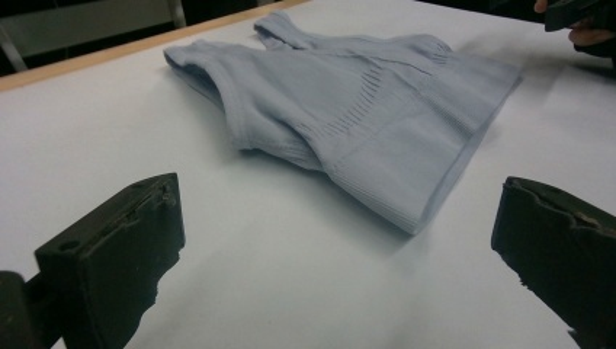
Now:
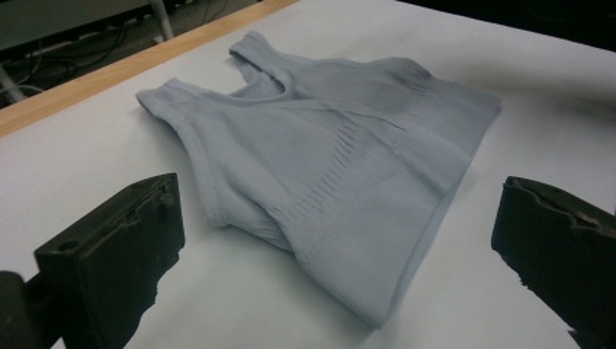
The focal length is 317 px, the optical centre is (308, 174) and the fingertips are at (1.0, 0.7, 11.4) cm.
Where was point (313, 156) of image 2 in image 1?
[339, 91]
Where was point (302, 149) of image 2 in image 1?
[329, 85]
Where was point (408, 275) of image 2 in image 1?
[438, 200]
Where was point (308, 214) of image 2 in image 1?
[336, 134]
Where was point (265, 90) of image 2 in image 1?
[289, 49]
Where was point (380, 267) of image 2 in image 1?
[410, 184]
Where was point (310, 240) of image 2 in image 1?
[338, 153]
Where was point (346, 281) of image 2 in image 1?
[377, 187]
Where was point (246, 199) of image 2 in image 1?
[272, 119]
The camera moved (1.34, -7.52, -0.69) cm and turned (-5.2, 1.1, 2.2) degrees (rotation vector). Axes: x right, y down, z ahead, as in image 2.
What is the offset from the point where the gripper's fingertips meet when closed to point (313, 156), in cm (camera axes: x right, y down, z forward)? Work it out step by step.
In image 1: (339, 91)
Lens distortion: small
With the camera's turn undone = (339, 91) rotated by (5.2, -1.1, -2.2) degrees = (330, 59)
Disparity in y = 59 - 156 = -97 px
Pixels from centre = 59 - 174 = -115 px
Depth = (focal length * move down - pixels from centre * move ahead) / disparity = (317 * (-7.52) - (-115) * (-0.69)) / (-97) = (-2383.84 - 79.35) / (-97) = -2463.19 / (-97) = 25.4 cm
Right of the camera = (x - centre x) * depth / focal length = (313 - 308) * 25.4 / 317 = 0.4 cm
Down from the camera = (y - centre y) * depth / focal length = (156 - 174) * 25.4 / 317 = -1.4 cm
Offset = (right, down, depth) - fingertips = (0.4, -1.4, 25.4) - (1.0, 0.7, 11.4) = (-0.6, -2.1, 14.0) cm
Between the fingers? no
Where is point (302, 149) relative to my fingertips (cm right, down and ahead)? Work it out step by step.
In image 1: (329, 85)
Lens distortion: small
With the camera's turn undone = (329, 85) rotated by (5.2, -1.1, -2.2) degrees = (319, 53)
Disparity in y = 53 - 149 = -96 px
Pixels from centre = 53 - 174 = -121 px
Depth = (focal length * move down - pixels from centre * move ahead) / disparity = (317 * (-7.52) - (-121) * (-0.69)) / (-96) = (-2383.84 - 83.49) / (-96) = -2467.33 / (-96) = 25.7 cm
Right of the camera = (x - centre x) * depth / focal length = (302 - 308) * 25.7 / 317 = -0.5 cm
Down from the camera = (y - centre y) * depth / focal length = (149 - 174) * 25.7 / 317 = -2.0 cm
Offset = (right, down, depth) - fingertips = (-0.5, -2.0, 25.7) - (1.0, 0.7, 11.4) = (-1.5, -2.7, 14.3) cm
Between the fingers? no
